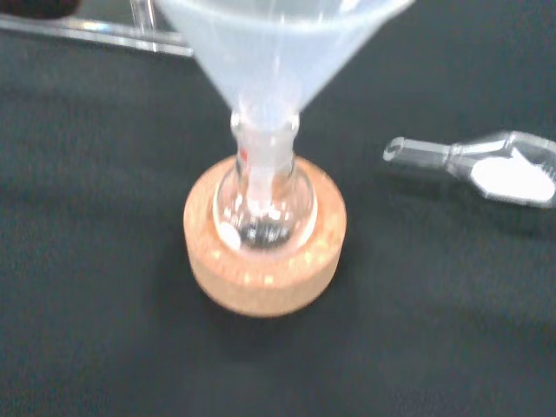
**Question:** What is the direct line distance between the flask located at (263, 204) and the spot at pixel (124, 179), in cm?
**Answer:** approximately 10.8 cm

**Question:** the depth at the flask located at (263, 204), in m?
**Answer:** approximately 0.233 m

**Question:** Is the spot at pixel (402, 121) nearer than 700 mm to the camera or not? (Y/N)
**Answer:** Y

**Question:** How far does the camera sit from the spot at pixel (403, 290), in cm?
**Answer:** approximately 27.0 cm

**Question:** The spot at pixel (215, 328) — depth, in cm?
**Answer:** approximately 25.3 cm

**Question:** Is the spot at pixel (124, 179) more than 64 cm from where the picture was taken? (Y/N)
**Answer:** N

